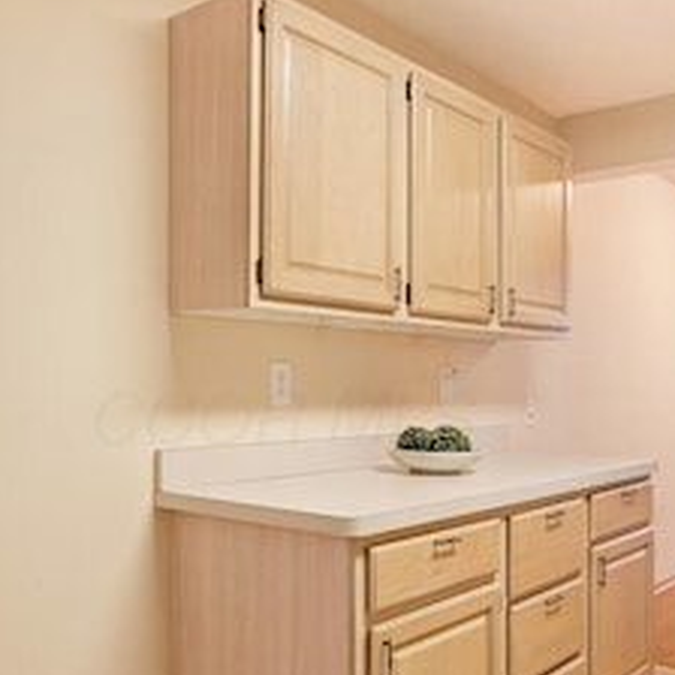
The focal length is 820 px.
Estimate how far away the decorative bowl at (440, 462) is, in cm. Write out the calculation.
Opposite edges: (391, 458), (479, 460)
Real span ≈ 25.4 cm
Apparent span = √((479 − 391)² + (460 − 458)²) = 88 px
Depth = focal length × real span ÷ apparent span = 820 × 25.4 ÷ 88 = 236.7 cm
